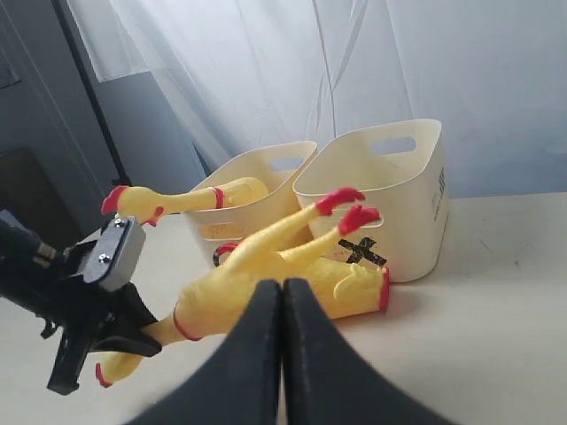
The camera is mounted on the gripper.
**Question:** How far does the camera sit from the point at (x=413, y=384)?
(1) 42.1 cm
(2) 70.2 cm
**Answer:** 1

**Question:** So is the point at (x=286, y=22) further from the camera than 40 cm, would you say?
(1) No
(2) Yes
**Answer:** 2

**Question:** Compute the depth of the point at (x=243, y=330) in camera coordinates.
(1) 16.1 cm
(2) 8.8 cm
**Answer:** 2

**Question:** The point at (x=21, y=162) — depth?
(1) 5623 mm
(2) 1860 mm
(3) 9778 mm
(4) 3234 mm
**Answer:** 2

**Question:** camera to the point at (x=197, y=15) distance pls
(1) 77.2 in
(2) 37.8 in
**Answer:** 2

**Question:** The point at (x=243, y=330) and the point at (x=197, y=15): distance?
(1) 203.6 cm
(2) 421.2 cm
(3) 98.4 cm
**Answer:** 3

